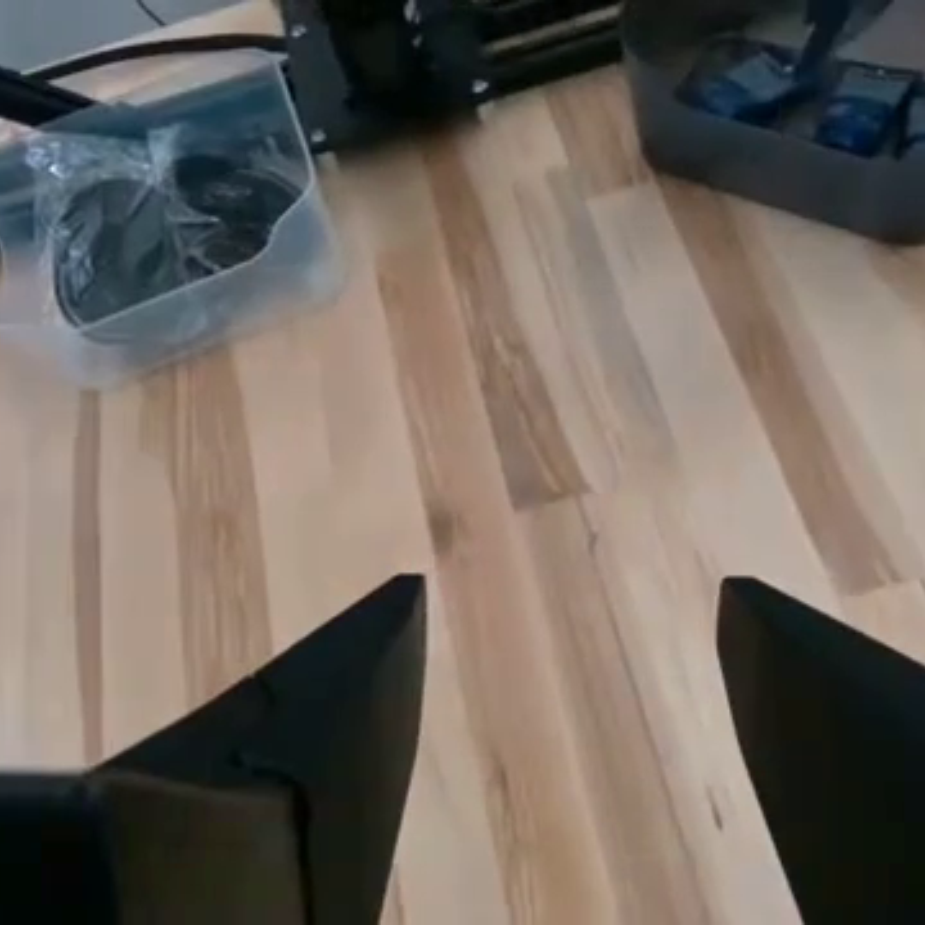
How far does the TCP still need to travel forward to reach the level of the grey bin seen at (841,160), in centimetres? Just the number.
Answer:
36.5
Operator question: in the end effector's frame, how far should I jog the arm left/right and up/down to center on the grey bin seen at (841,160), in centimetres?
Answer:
right: 16.8; up: 5.2
